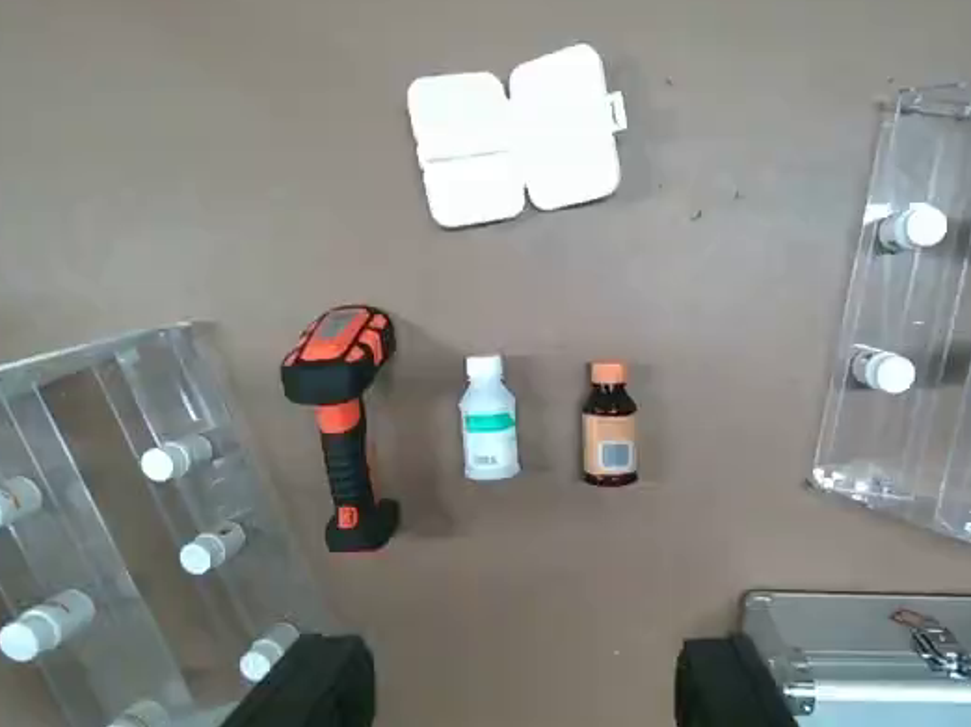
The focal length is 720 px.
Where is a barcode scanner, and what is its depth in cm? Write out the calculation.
Location: (341, 352)
Edges: (337, 307), (342, 551)
Span in pixels = sqrt((342 - 337)^2 + (551 - 307)^2) = 244 px
Real span: about 19.6 cm
Distance from the camera = focal length * real span / span in pixels = 720 * 19.6 / 244 = 57.8 cm
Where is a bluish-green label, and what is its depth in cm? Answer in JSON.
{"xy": [486, 422], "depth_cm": 57.5}
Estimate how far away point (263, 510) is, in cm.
65.1
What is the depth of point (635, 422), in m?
0.611
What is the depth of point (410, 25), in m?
0.554
